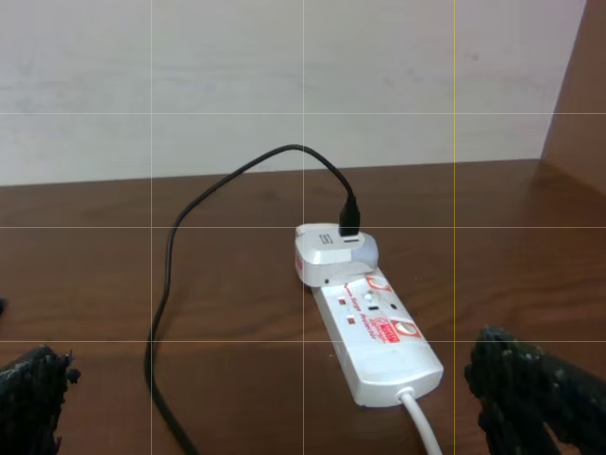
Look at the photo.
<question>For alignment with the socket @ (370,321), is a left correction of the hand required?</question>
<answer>No</answer>
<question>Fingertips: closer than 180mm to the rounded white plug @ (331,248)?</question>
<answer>No</answer>
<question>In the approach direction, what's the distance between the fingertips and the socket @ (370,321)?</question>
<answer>It's 177mm.</answer>
